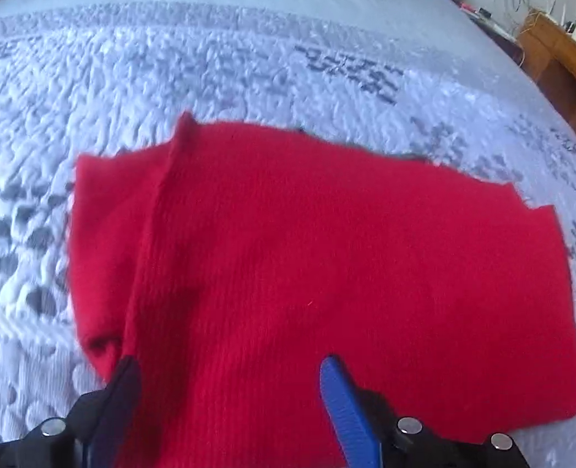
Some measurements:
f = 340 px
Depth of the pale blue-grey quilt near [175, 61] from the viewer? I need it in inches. 15.3 in
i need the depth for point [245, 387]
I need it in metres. 0.164 m
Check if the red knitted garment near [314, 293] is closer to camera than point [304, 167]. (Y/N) Y
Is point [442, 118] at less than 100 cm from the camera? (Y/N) Y
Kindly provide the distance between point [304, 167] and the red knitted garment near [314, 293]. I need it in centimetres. 12.2 cm
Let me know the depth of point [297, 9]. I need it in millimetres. 607 mm
